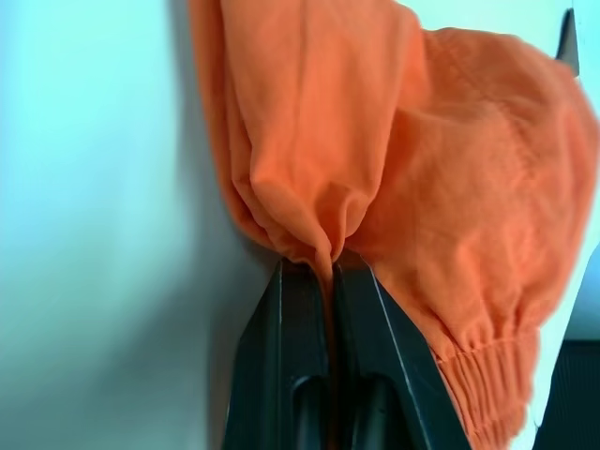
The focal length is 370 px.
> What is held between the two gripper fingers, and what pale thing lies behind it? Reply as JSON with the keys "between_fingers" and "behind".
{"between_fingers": "orange fabric item", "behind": "pale, bluish-white surface"}
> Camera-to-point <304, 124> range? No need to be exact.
8 cm
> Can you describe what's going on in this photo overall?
A dark two-fingered gripper is pinching a piece of bright orange fabric, which bunches into folds where it is held. One part of the fabric has a gathered, ribbed-looking edge. Behind it is a pale, bluish-white surface, with some dark shapes at the right side of the view.
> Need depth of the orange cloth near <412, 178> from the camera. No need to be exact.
9 cm
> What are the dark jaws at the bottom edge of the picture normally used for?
Gripping and picking things up
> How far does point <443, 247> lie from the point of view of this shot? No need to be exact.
9 cm
